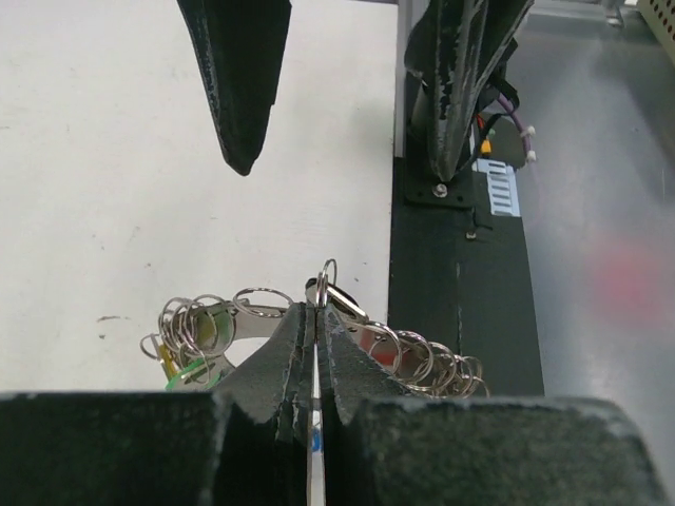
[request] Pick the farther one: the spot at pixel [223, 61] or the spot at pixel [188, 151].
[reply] The spot at pixel [188, 151]
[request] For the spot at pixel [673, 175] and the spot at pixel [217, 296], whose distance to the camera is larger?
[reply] The spot at pixel [673, 175]
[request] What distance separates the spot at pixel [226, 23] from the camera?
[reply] 134 millimeters
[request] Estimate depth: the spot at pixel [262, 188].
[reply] 449 millimeters
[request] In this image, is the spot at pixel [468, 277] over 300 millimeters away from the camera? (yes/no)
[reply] Yes
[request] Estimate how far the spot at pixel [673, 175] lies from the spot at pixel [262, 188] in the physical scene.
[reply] 440 millimeters
